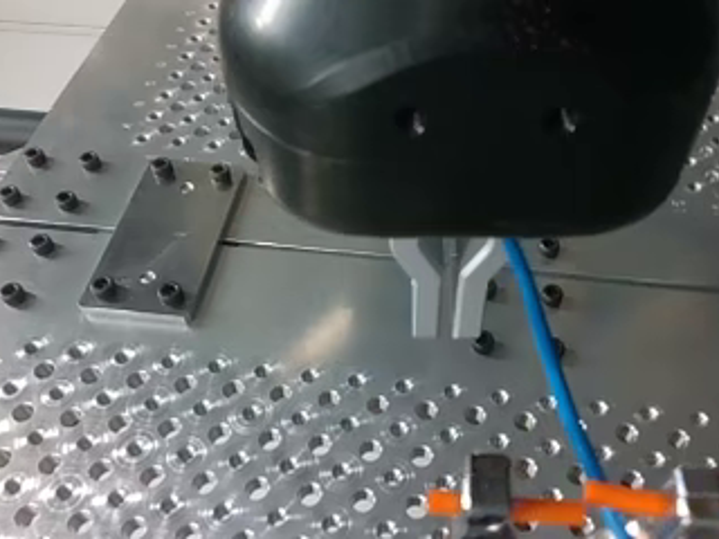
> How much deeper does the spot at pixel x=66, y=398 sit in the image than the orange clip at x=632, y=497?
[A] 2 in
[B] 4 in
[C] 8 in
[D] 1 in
C
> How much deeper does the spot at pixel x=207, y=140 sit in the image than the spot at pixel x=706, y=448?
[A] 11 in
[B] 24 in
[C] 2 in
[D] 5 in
D
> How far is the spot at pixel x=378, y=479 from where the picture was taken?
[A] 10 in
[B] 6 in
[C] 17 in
A
